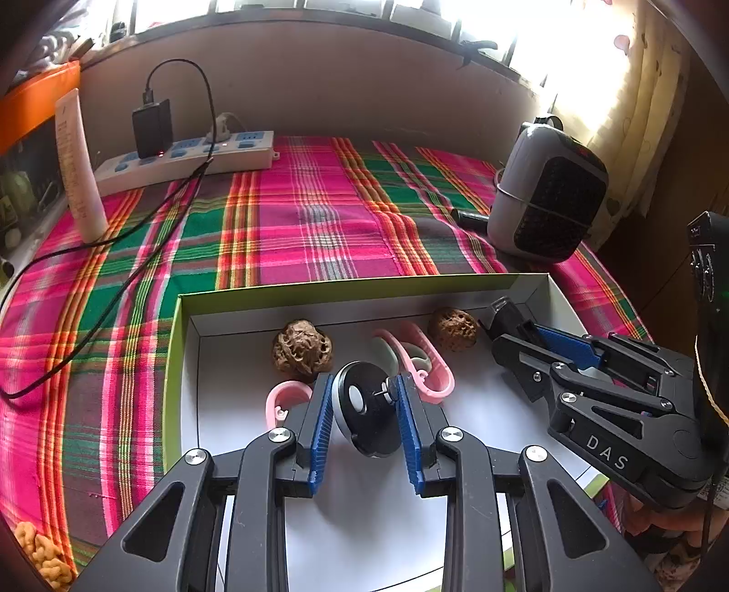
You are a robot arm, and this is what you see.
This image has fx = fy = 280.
Question: how far away is the spot at 216,357 from the camera in this shot
[inches]
Answer: ~5.2 in

Question: which is nearer, the spot at 363,325 or the spot at 320,90
Answer: the spot at 363,325

Question: How far back from the spot at 344,454 is the spot at 600,334 along the optical axis (inches)?
Answer: ~3.7 in

Question: Between the spot at 457,293 and the spot at 271,122, how much farther out is the latter (inches)?
Answer: ~7.5 in

Question: how far is it the spot at 363,325 to the spot at 320,90
[inches]
Answer: ~15.8 in

